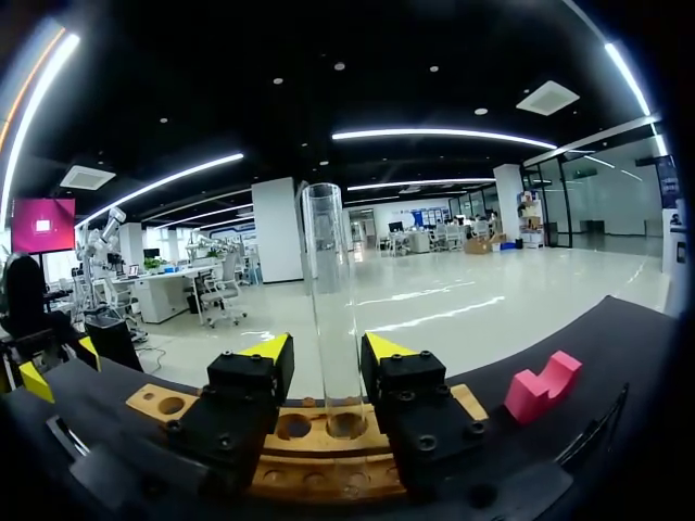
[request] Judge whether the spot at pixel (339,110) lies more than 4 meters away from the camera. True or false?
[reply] False.
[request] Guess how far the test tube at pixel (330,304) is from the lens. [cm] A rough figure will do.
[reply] Around 9 centimeters.
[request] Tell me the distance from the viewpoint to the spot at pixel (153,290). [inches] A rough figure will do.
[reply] Around 107 inches.
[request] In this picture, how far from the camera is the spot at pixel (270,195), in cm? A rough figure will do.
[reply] Around 491 centimeters.
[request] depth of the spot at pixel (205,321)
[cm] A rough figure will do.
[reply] Around 283 centimeters.
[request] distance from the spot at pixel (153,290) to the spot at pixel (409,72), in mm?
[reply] Around 4697 millimeters.
